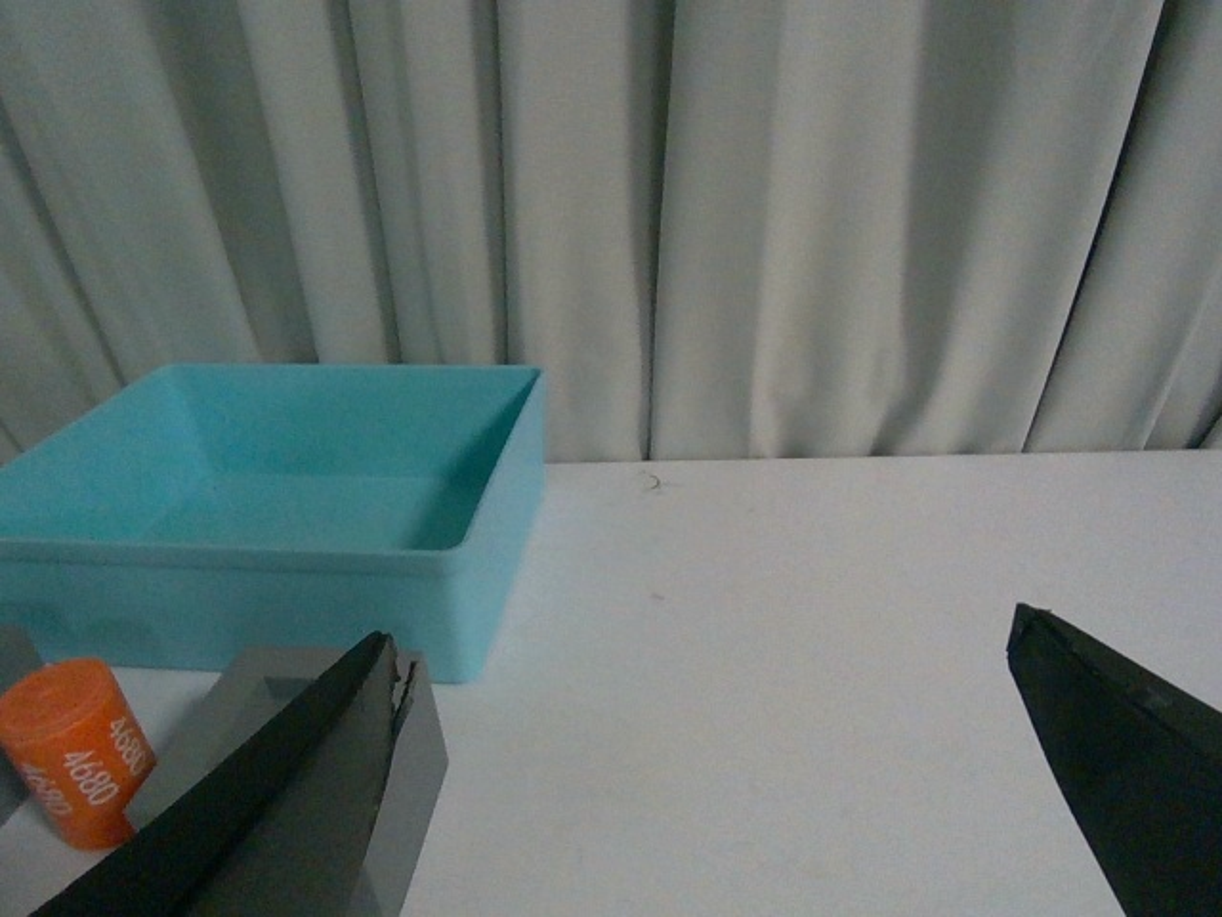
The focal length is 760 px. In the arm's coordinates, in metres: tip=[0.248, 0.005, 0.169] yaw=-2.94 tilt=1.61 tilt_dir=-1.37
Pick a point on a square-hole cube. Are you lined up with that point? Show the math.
Square-hole cube: at (413, 793)
Spot straight below the gripper: below the image
Gap right in the image ~ -0.108 m
Gap up in the image ~ 0.161 m
Image right, in the arm's axes = (cos(yaw), sin(yaw)) = (cos(-2.94), sin(-2.94)) = (-0.980, -0.200)
Image up, in the arm's axes = (-sin(yaw), cos(yaw)) = (0.200, -0.980)
Move = gap right * image right + gap up * image up = -0.108 * (-0.980, -0.200) + 0.161 * (0.200, -0.980) = (0.138, -0.136) m
New position = tip + move = (0.248, 0.005) + (0.138, -0.136) = (0.386, -0.131) m
Distance to move = sqrt(0.138**2 + (-0.136)**2) = 0.194 m
Lined up (within 0.02 m)? 0.194 >= 0.02, so no
